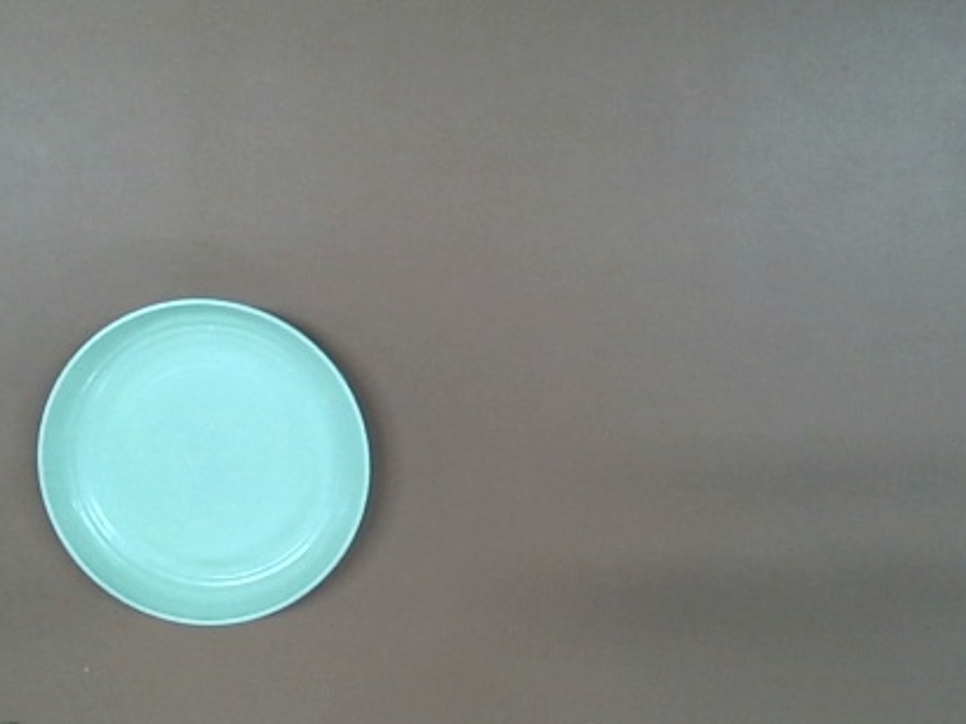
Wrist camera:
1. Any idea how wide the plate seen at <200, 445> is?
Roughly 198 millimeters
